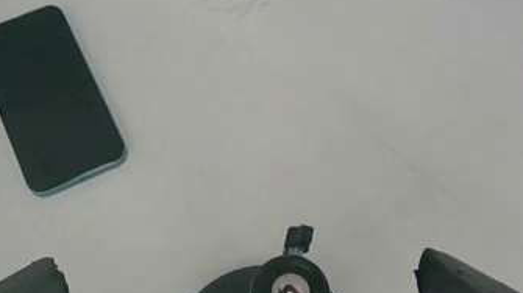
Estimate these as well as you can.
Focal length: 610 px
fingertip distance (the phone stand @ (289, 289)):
6 centimetres
